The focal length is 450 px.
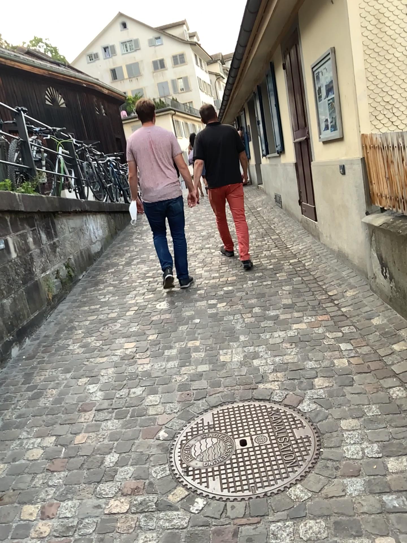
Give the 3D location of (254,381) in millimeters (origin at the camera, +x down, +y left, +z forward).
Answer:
(677, -303, 2740)

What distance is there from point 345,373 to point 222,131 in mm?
3190

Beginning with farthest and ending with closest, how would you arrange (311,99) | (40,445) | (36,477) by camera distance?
(311,99) → (40,445) → (36,477)

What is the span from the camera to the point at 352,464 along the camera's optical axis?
1.97 meters

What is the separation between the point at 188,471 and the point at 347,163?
9.21 ft

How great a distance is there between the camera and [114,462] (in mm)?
2229

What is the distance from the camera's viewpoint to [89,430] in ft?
8.25

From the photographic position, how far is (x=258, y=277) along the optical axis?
15.1 feet

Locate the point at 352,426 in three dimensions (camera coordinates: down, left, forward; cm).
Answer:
(76, -72, 220)

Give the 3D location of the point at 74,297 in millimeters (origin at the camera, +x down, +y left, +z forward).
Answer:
(294, 1416, 4926)

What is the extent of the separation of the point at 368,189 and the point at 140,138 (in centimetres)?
216

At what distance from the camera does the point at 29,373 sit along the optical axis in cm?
332

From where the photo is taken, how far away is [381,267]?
3.43m

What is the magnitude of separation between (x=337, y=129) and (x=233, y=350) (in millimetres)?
2131

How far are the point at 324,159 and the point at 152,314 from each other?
7.36 feet

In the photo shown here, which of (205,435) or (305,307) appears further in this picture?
(305,307)

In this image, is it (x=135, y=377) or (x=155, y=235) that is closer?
(x=135, y=377)

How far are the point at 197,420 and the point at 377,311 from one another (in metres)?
1.66

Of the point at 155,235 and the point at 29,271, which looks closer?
the point at 29,271

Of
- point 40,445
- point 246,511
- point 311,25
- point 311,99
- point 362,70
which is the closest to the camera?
point 246,511

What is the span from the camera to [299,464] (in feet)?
6.64

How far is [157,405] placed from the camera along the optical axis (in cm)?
266

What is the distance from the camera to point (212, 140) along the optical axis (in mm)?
4879
